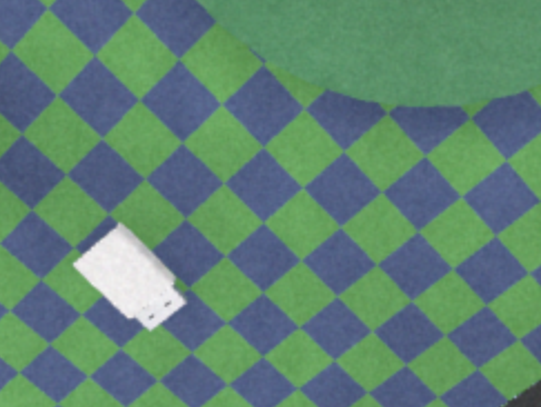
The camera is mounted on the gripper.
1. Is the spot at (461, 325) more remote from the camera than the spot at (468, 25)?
yes
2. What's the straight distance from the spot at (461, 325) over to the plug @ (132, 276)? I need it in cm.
I get 16.6 centimetres.
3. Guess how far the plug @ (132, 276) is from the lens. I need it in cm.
It's roughly 32.6 centimetres from the lens.
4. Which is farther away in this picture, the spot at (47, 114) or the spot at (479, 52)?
That's the spot at (47, 114).
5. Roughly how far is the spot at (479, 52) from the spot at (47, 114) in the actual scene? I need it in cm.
Straight line: 19.7 centimetres.
